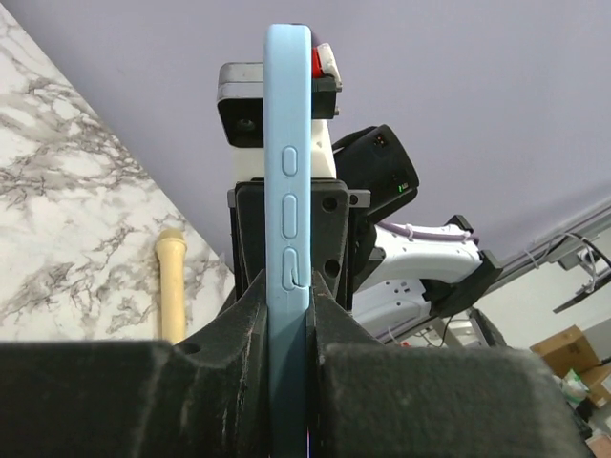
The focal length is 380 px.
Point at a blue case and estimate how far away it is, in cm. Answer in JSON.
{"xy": [287, 59], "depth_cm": 9.1}
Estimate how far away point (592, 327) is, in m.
2.461
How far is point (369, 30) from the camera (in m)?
0.644
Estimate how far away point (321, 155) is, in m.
0.205
